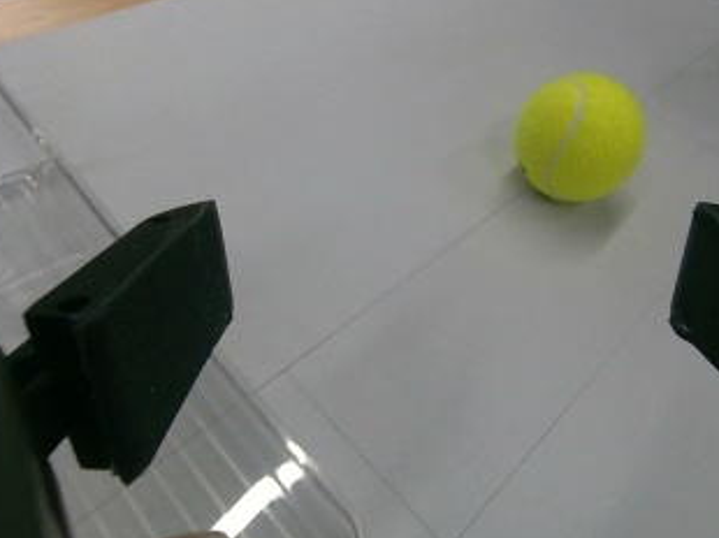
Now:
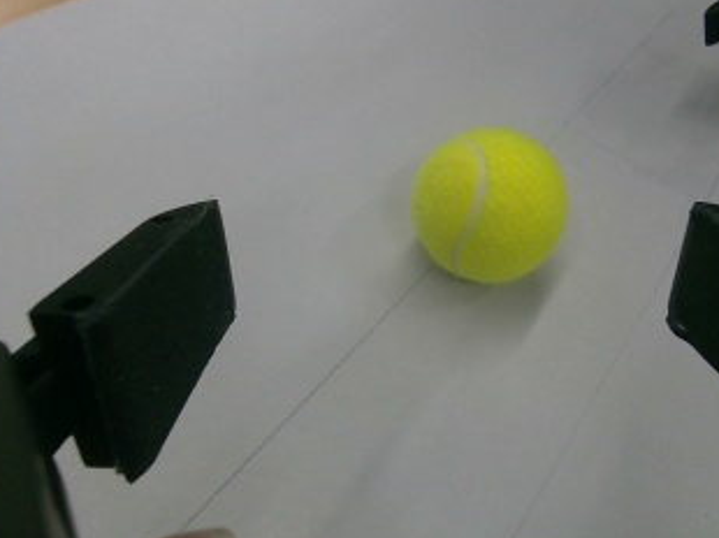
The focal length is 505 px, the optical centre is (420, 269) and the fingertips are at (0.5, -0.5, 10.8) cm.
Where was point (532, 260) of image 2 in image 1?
[614, 178]
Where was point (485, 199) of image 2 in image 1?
[582, 118]
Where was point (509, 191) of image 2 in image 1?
[602, 113]
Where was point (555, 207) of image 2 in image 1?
[637, 133]
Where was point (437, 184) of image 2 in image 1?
[542, 108]
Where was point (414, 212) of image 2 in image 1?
[518, 136]
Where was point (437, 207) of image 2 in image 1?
[541, 126]
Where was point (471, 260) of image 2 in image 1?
[565, 170]
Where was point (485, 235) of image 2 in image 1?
[579, 147]
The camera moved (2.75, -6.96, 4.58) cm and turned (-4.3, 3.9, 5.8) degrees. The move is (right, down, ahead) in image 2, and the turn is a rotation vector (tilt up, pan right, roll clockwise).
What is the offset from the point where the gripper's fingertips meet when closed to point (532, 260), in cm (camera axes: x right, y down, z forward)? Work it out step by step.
Match in image 1: (614, 178)
Lens distortion: small
Corrected for the turn = (614, 178) rotated by (4.3, -3.9, -5.8) degrees = (567, 123)
Parallax in y = 123 − 260 = -137 px
Pixels from centre = 123 − 269 = -146 px
Depth = (focal length × move down − pixels from centre × move ahead) ÷ parallax = (505 × (-6.96) − (-146) × 4.58) ÷ (-137) = (-3514.8 − (-668.68)) ÷ (-137) = -2846.12 ÷ (-137) = 20.8 cm
Right of the camera = (x − centre x) × depth ÷ focal length = (532 − 420) × 20.8 ÷ 505 = 4.6 cm
Down from the camera = (y − centre y) × depth ÷ focal length = (260 − 269) × 20.8 ÷ 505 = -0.4 cm
Offset = (right, down, depth) − fingertips = (4.6, -0.4, 20.8) − (0.5, -0.5, 10.8) = (4.1, 0.1, 10.0) cm
Would the fingertips close on that exact spot? no
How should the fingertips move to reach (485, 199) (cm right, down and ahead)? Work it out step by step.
Match in image 1: (582, 118)
Lens distortion: small
Corrected for the turn = (582, 118) rotated by (4.3, -3.9, -5.8) degrees = (531, 65)
Parallax in y = 65 − 199 = -134 px
Pixels from centre = 65 − 269 = -204 px
Depth = (focal length × move down − pixels from centre × move ahead) ÷ parallax = (505 × (-6.96) − (-204) × 4.58) ÷ (-134) = (-3514.8 − (-934.32)) ÷ (-134) = -2580.48 ÷ (-134) = 19.3 cm
Right of the camera = (x − centre x) × depth ÷ focal length = (485 − 420) × 19.3 ÷ 505 = 2.5 cm
Down from the camera = (y − centre y) × depth ÷ focal length = (199 − 269) × 19.3 ÷ 505 = -2.7 cm
Offset = (right, down, depth) − fingertips = (2.5, -2.7, 19.3) − (0.5, -0.5, 10.8) = (2.0, -2.2, 8.5) cm
Would the fingertips close on that exact spot? no
